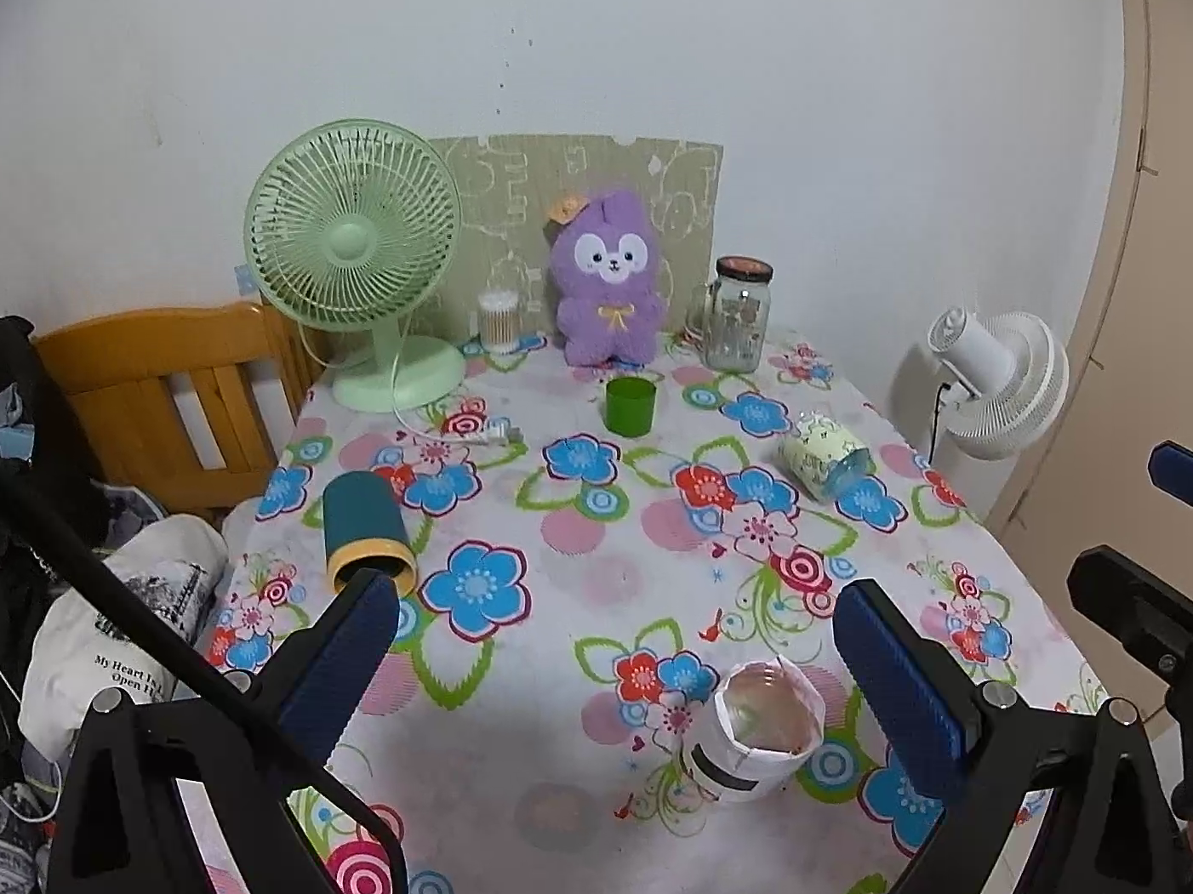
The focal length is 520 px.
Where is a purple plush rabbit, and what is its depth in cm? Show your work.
Pixel: (608, 290)
Edge pixels: (554, 286), (659, 275)
Size in pixels = sqrt((659 - 554)^2 + (286 - 275)^2) = 106 px
Real size ≈ 13.4 cm
Depth = focal length * real size / size in pixels = 520 * 13.4 / 106 = 65.7 cm
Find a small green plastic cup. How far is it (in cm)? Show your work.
Pixel: (631, 407)
Edge pixels: (625, 437), (633, 374)
Size in pixels = sqrt((633 - 625)^2 + (437 - 374)^2) = 64 px
Real size ≈ 7.0 cm
Depth = focal length * real size / size in pixels = 520 * 7.0 / 64 = 56.9 cm
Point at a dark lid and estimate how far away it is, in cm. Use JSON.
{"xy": [744, 270], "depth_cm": 60.7}
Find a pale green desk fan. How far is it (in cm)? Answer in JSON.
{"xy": [357, 256], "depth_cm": 42.2}
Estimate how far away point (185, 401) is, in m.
0.637
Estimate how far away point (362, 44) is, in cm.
46.3
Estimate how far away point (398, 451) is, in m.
0.507
